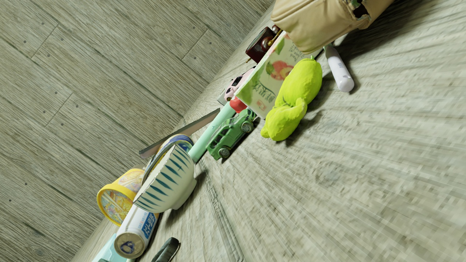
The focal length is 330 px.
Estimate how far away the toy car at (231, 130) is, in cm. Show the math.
Endpoints: (252, 110), (211, 155)
True size ≈ 8.9 cm
Size in the image = √((252 - 211)² + (155 - 110)²) = 61 px
Distance = focal length · true size / size in the image = 330 · 8.9 / 61 = 48.1 cm
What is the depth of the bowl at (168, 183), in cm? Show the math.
Endpoints: (188, 154), (145, 210)
True size ≈ 11.6 cm
Size in the image = √((188 - 145)² + (210 - 154)²) = 71 px
Distance = focal length · true size / size in the image = 330 · 11.6 / 71 = 53.9 cm
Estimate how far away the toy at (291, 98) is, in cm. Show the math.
Endpoints: (312, 57), (265, 137)
True size ≈ 9.6 cm
Size in the image = √((312 - 265)² + (137 - 57)²) = 93 px
Distance = focal length · true size / size in the image = 330 · 9.6 / 93 = 34.1 cm
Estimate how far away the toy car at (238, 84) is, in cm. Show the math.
Endpoints: (253, 66), (227, 101)
True size ≈ 10.0 cm
Size in the image = √((253 - 227)² + (101 - 66)²) = 44 px
Distance = focal length · true size / size in the image = 330 · 10.0 / 44 = 75.0 cm
